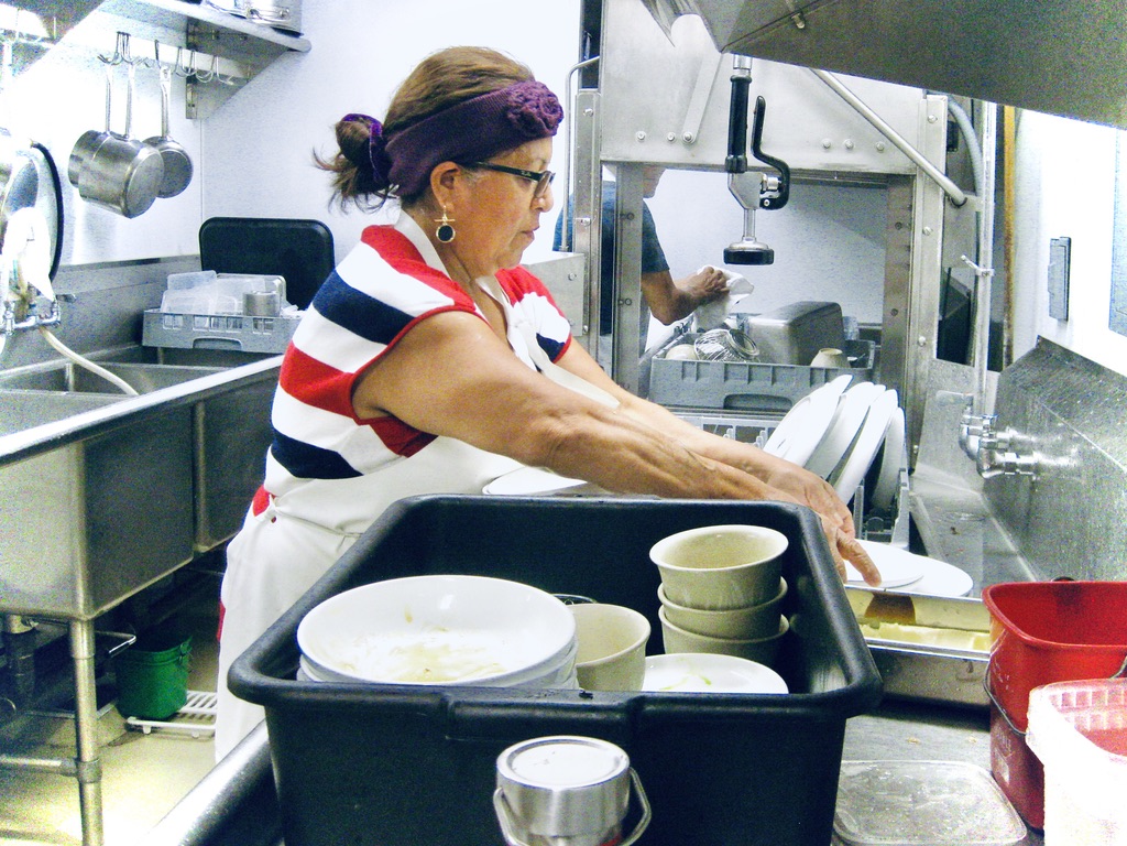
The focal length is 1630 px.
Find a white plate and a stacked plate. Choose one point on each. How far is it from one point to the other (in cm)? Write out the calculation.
White plate: at (710, 674), depth: about 165.1 cm
Stacked plate: at (441, 635), depth: about 162.3 cm
Offset across the image: about 27.3 cm
Depth offset = 165.1 - 162.3 = 2.8 cm
Total distance = sqrt(offset across the image^2 + depth offset^2) = sqrt(27.3^2 + 2.8^2) = 27.4 cm
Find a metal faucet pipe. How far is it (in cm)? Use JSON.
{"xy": [984, 259], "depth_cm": 279.3}
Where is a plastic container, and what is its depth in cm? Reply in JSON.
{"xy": [747, 381], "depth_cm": 294.0}
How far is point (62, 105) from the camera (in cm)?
377.8
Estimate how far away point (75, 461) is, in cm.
292.2
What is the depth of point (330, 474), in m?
2.27
